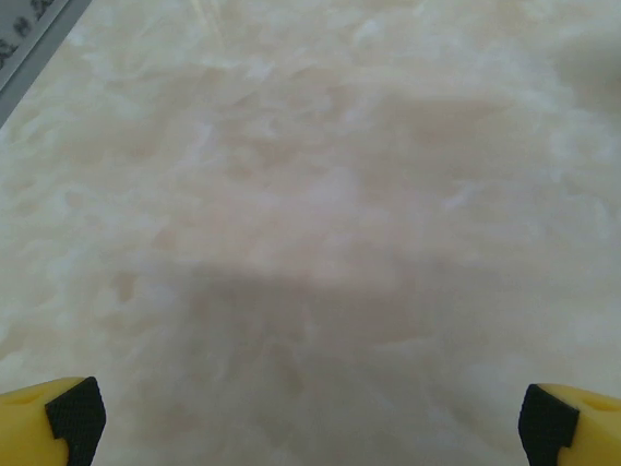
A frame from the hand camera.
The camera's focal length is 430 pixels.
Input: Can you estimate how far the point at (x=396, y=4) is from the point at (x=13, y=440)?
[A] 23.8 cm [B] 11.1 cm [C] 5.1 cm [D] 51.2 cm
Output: [A] 23.8 cm
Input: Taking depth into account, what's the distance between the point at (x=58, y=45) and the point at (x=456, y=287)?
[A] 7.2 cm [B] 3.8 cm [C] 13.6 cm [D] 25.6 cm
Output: [D] 25.6 cm
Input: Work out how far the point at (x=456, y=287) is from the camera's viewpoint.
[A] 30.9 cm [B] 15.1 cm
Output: [B] 15.1 cm
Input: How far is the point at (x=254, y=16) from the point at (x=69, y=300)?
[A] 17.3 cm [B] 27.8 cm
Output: [A] 17.3 cm
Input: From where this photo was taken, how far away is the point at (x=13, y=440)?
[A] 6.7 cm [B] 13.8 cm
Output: [A] 6.7 cm
